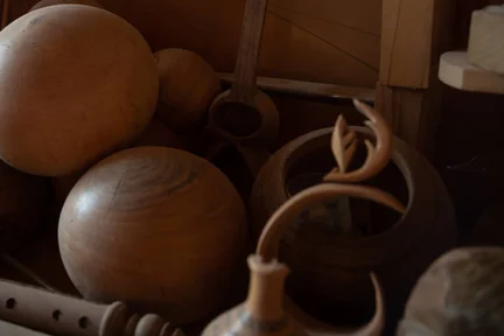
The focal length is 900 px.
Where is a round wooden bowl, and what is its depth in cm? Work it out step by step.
Position in the image: (364, 253)
Opposite edges: (250, 200), (443, 251)
Apparent size = √((443 − 250)² + (251 − 200)²) = 200 px
True size ≈ 22.5 cm
Distance from the camera = focal length × true size / apparent size = 900 × 22.5 / 200 = 101.2 cm
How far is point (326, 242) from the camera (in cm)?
100.1
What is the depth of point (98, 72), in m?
1.10
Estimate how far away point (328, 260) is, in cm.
99.3
